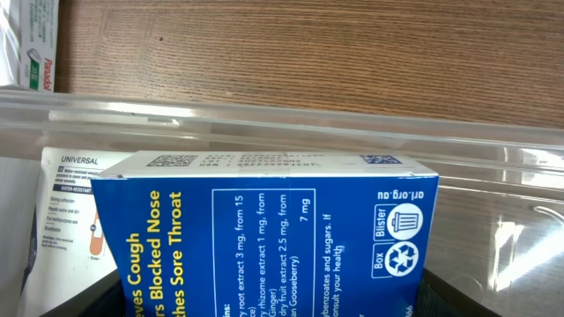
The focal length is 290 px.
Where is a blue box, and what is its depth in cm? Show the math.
Position in the image: (265, 233)
Edge pixels: (104, 233), (428, 235)
Span in pixels = sqrt((428 - 104)**2 + (235 - 233)**2) = 324 px
Actual span ~ 7.4 cm
Distance = focal length * actual span / span in pixels = 290 * 7.4 / 324 = 6.6 cm
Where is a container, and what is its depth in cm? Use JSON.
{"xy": [496, 254], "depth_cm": 15.1}
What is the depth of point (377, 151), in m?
0.165
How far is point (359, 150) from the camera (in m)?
0.166
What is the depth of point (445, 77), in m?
0.166
